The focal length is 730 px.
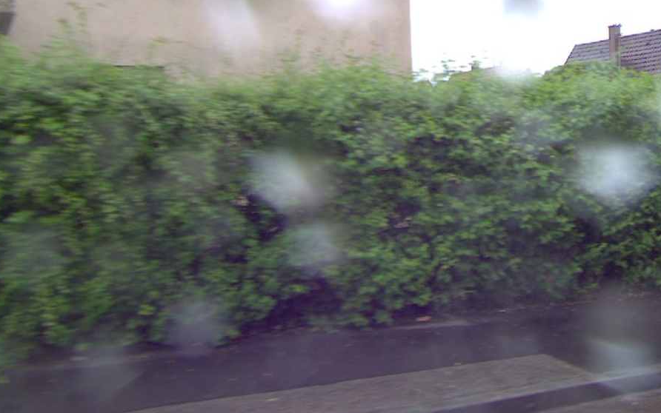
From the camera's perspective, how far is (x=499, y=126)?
6736 millimetres

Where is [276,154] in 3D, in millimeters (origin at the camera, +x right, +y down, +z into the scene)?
(-440, -422, 6157)

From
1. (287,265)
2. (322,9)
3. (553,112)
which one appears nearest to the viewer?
(287,265)

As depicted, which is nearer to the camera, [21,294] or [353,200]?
[21,294]

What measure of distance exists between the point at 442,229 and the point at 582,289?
2.16 metres

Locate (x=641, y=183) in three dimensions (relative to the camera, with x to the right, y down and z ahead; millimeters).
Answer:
(3309, -229, 7478)

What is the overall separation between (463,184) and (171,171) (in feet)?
8.70

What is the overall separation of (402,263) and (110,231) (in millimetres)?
2372

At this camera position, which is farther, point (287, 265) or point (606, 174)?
point (606, 174)

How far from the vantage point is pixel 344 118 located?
20.1 feet

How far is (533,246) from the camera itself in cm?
718

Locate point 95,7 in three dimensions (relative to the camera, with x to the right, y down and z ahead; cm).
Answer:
(-288, -238, 926)

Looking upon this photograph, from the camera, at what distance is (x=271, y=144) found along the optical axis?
6.17 m

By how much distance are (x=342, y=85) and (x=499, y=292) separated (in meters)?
2.59

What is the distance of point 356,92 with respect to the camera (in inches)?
242

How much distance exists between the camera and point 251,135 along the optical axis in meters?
5.84

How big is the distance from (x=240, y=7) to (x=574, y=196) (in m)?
5.36

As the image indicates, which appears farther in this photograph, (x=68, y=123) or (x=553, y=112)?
(x=553, y=112)

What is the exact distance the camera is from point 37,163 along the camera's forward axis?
5.03m

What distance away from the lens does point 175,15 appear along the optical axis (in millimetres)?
9702

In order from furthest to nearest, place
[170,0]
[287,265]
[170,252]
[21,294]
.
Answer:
[170,0]
[287,265]
[170,252]
[21,294]

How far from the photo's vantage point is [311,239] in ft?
19.9

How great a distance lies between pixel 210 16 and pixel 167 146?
496 cm
